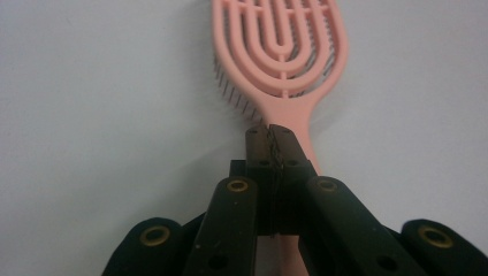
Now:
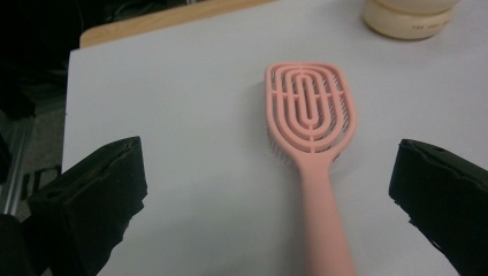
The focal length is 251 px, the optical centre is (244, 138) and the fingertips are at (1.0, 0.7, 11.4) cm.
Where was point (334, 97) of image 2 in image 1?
[315, 14]
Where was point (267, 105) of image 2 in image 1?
[215, 20]
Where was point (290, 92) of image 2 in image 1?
[250, 2]
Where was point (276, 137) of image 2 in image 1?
[230, 71]
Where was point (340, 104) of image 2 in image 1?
[323, 25]
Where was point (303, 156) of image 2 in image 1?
[271, 102]
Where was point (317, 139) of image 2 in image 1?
[291, 77]
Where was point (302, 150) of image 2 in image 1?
[269, 93]
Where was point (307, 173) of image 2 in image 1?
[278, 125]
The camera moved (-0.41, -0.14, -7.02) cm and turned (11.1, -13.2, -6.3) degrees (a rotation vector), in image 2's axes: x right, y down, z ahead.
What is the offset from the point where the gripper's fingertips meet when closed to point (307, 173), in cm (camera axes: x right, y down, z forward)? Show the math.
Match in image 1: (278, 125)
Lens distortion: small
Without the rotation = (278, 125) rotated by (-11.1, 13.2, 6.3) degrees = (339, 182)
Shift in x = 339 − 307 = 32 px
Pixels from centre = 339 − 244 = 95 px
Depth = (focal length × move right − pixels from centre × move ahead) / shift = (251 × (-0.41) − 95 × (-7.02)) / 32 = (-102.91 − (-666.9)) / 32 = 563.99 / 32 = 17.6 cm
Right of the camera = (x − centre x) × depth / focal length = (307 − 244) × 17.6 / 251 = 4.4 cm
Down from the camera = (y − centre y) × depth / focal length = (173 − 138) × 17.6 / 251 = 2.5 cm
Offset = (right, down, depth) − fingertips = (4.4, 2.5, 17.6) − (1.0, 0.7, 11.4) = (3.4, 1.8, 6.2) cm
Between the fingers? no
